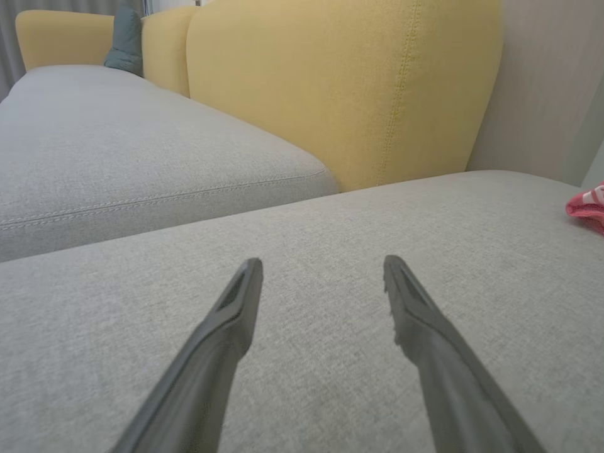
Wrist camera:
**Question:** distance from camera to the teal cushion at (x=128, y=41)?
**Answer:** 72.9 inches

**Question:** Does the yellow backrest at (x=345, y=81) fall at a range of less than 10 inches from the camera? Reply YES or NO.
**Answer:** NO

**Question:** Tell me the distance between the camera and point (x=0, y=276).
**Answer:** 7.3 inches

**Question:** How far into the scene is point (x=538, y=225), counting from the camera?
**Answer:** 10.8 inches

**Question:** What's the depth of point (x=109, y=188) in this frame?
**Answer:** 15.1 inches

**Question:** I'm checking: point (x=198, y=265) further than 4 inches from the camera? Reply YES or NO.
**Answer:** YES

**Question:** how far behind point (x=533, y=64), depth-wise, is point (x=95, y=28)?
**Answer:** 57.1 inches

